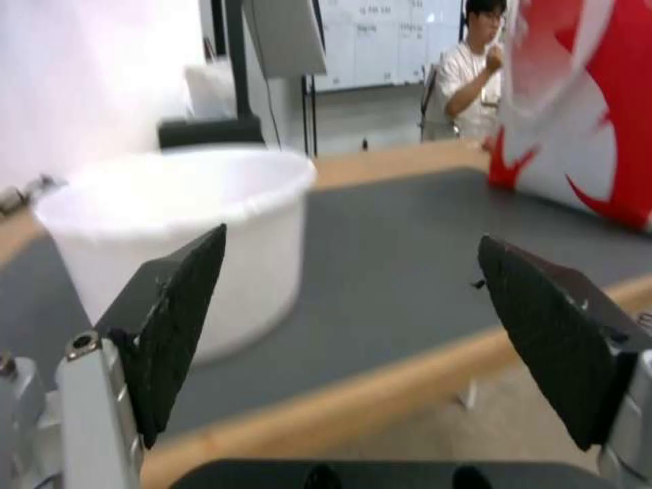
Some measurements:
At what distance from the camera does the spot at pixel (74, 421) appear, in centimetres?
6.1 centimetres
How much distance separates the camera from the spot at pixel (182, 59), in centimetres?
74.1 centimetres
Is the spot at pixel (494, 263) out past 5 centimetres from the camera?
yes
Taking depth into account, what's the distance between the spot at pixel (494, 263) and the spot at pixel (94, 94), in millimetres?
839 millimetres
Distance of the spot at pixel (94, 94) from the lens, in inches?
27.5 inches
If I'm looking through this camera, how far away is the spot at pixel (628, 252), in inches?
15.7 inches
